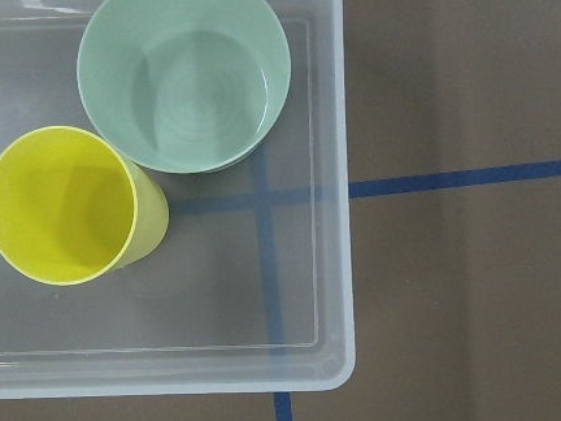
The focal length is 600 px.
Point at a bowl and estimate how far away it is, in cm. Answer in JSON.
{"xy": [186, 70], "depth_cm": 38.2}
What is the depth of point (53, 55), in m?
0.38
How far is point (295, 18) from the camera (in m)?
0.39
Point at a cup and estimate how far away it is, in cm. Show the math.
Location: (62, 207)
Edges: (22, 273), (117, 152)
Apparent size = √((117 - 22)² + (273 - 152)²) = 154 px
Physical size ≈ 8.4 cm
Depth = focal length · physical size / apparent size = 600 · 8.4 / 154 = 32.7 cm
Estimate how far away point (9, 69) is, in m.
0.38
